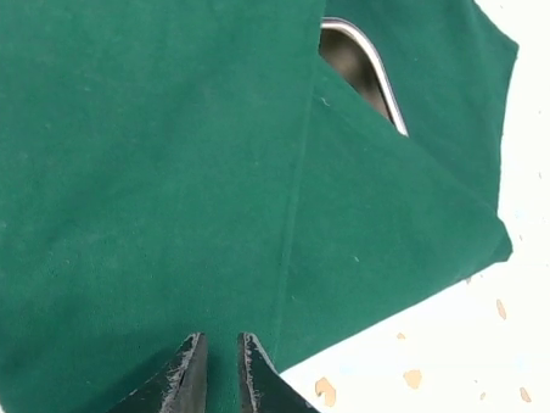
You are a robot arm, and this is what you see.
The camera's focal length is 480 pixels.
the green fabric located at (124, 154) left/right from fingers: Left 3.6cm.
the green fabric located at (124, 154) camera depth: 16.7cm.
